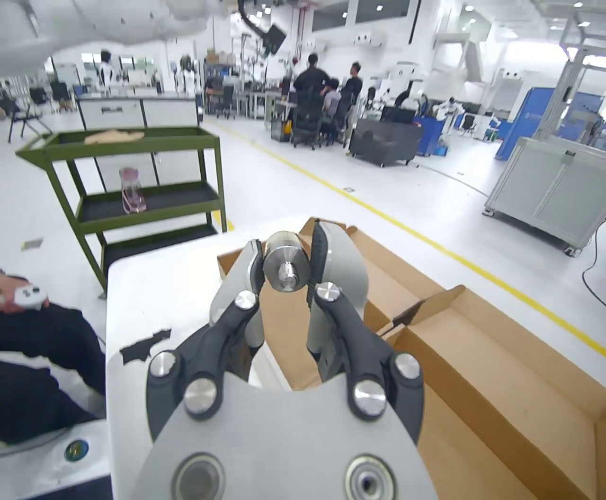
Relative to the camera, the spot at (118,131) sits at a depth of 1004 millimeters.
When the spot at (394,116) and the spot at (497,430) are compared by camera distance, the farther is the spot at (394,116).
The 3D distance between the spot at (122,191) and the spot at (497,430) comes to 1456 millimeters.
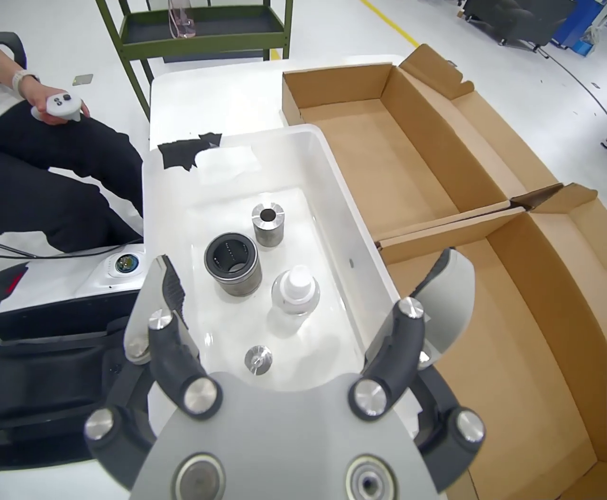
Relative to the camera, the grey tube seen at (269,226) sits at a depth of 254 millimeters.
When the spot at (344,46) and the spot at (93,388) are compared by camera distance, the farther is the spot at (344,46).
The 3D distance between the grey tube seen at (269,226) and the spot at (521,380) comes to 345 millimeters.
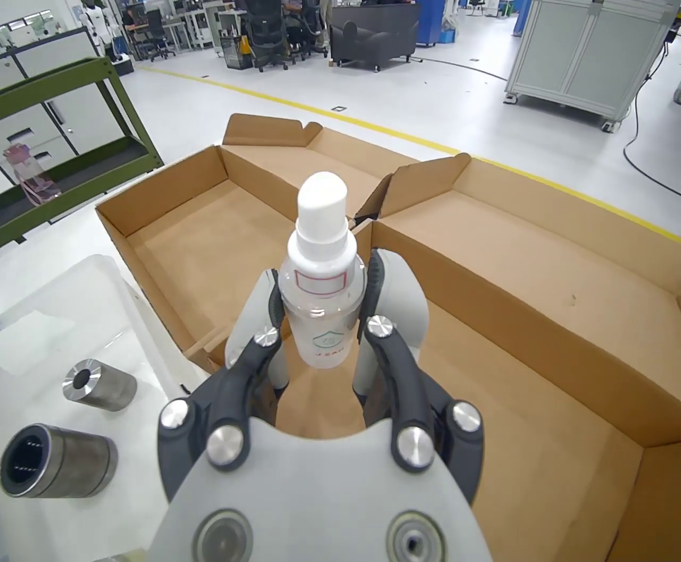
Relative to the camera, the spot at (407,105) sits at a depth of 2040 millimeters.
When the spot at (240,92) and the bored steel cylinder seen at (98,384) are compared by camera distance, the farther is the spot at (240,92).
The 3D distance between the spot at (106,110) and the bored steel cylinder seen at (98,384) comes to 1942 millimeters.
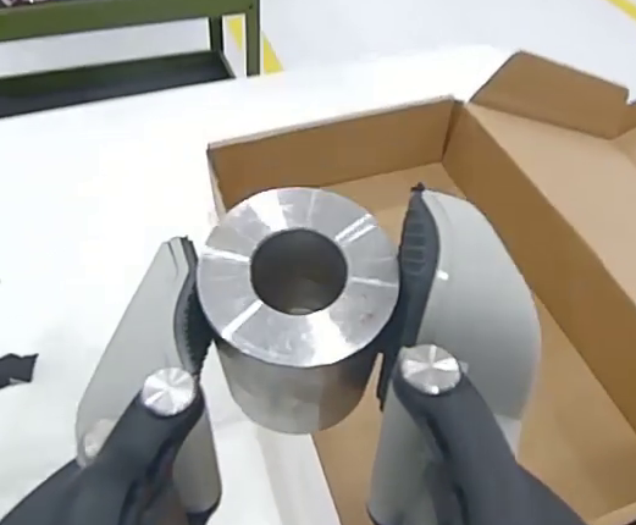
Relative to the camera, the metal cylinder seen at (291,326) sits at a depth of 106 millimeters.
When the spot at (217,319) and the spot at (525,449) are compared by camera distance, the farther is the spot at (525,449).
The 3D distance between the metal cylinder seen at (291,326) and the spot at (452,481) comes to 41 millimeters.
